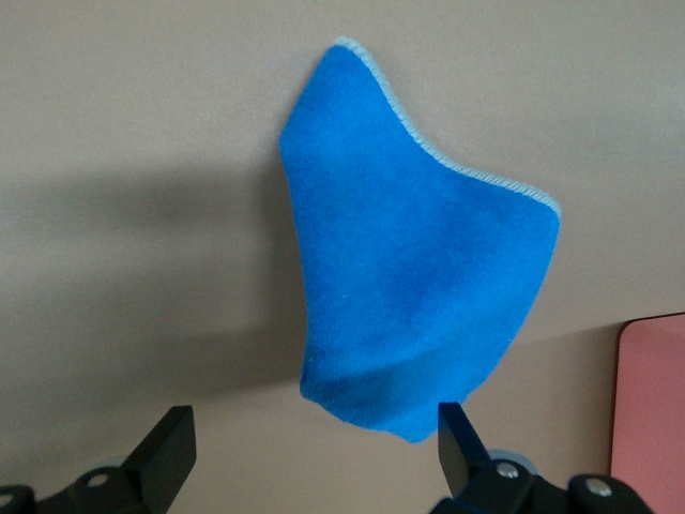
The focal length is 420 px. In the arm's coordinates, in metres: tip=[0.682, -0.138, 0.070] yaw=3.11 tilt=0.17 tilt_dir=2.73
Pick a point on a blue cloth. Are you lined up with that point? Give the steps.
Blue cloth: pixel (426, 251)
Spot straight below the gripper: (315, 399)
Gap right in the picture ≈ 0.054 m
Gap up in the picture ≈ 0.057 m
Picture right, in the arm's axes = (cos(yaw), sin(yaw)) = (cos(3.11), sin(3.11)) = (-1.000, 0.032)
Picture up, in the arm's axes = (-sin(yaw), cos(yaw)) = (-0.032, -1.000)
Move = gap right × picture right + gap up × picture up = 0.054 × (-1.000, 0.032) + 0.057 × (-0.032, -1.000) = (-0.056, -0.055) m
Target = tip + move = (0.682, -0.138) + (-0.056, -0.055) = (0.626, -0.193) m
Distance to move = √((-0.056)² + (-0.055)²) = 0.078 m
Lined up (within 0.02 m)? 0.078 ≥ 0.02, so no
